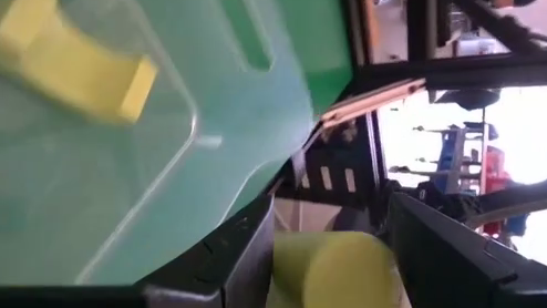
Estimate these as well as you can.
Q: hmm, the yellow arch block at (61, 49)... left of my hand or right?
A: left
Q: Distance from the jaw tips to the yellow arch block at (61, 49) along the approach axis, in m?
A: 0.059
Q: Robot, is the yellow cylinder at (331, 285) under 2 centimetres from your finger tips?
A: Nope.
